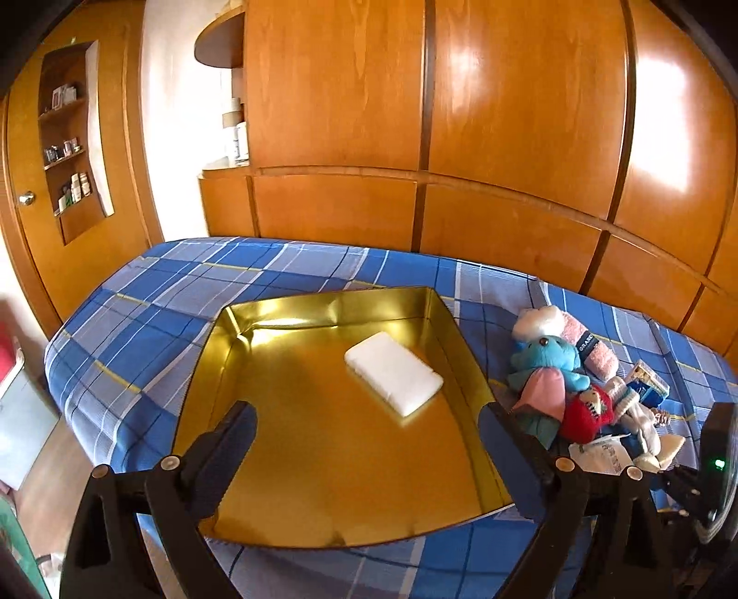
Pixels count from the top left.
Input: Distance of the blue plaid bedcover @ (139,323) relative to the spot at pixel (358,278)?
[A] 8.4 in
[B] 29.0 in
[C] 53.9 in
[D] 15.6 in
Output: D
Input: Checking: how far is the blue plaid bedcover @ (139,323) from my camera right now?
[A] 14.7 in
[B] 8.0 in
Output: A
Input: Compute the depth of the spot at pixel (324,154) in camera coordinates.
[A] 12.7 in
[B] 41.5 in
[C] 28.0 in
[D] 18.8 in
Output: D
Input: In terms of distance to the camera, which is greater: the spot at pixel (249,337) or the spot at pixel (358,278)?
[A] the spot at pixel (249,337)
[B] the spot at pixel (358,278)
Output: B
Input: Depth to the spot at pixel (494,409), please.
[A] 3.9 in
[B] 0.8 in
[C] 1.8 in
Output: A
Input: The spot at pixel (158,297) nearer to the lens than the spot at pixel (461,99)?
[A] Yes
[B] No
Output: B
Input: quick q: the spot at pixel (266,290) under 8 in from the cam?
[A] Yes
[B] No
Output: B
Input: How far apart are the spot at pixel (461,99) and the spot at pixel (494,409) in real space, point to point?
[A] 13.5 in
[B] 19.1 in
Output: B
